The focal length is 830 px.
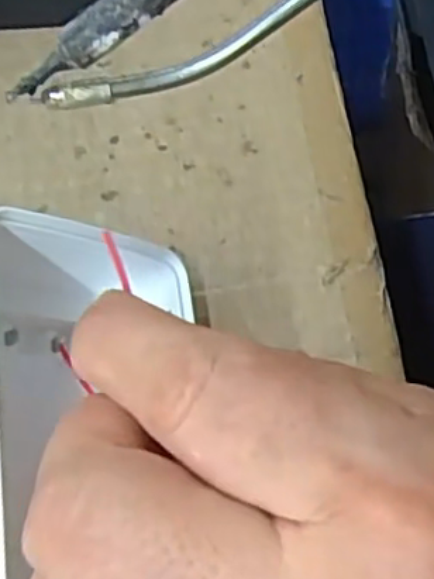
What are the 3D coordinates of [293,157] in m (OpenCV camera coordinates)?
(0.022, -0.037, 0.230)

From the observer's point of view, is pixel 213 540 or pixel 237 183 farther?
pixel 237 183

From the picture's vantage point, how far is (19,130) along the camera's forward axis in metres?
0.25

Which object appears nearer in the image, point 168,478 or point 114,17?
point 168,478

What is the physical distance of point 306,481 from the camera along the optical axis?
0.11 metres

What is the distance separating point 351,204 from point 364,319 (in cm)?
3.3

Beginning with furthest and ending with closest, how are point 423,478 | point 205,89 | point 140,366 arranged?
point 205,89 → point 140,366 → point 423,478

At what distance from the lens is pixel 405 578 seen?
10.5 centimetres

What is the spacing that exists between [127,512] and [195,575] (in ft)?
0.04

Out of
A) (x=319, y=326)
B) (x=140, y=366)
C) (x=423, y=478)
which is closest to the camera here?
(x=423, y=478)

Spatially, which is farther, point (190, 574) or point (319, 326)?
point (319, 326)

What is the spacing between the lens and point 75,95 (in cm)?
16.1

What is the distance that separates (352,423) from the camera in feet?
0.38

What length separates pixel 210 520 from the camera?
117 millimetres

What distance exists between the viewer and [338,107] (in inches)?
9.27

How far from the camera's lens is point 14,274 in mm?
199

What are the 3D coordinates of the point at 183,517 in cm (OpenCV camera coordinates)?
(-0.4, 3.1, 11.6)

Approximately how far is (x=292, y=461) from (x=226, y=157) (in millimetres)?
134

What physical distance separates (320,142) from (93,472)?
0.14m

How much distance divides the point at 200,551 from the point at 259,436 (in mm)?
17

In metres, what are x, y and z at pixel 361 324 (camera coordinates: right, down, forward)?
(0.037, 0.009, 0.211)

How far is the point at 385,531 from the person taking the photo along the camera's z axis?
0.11 m
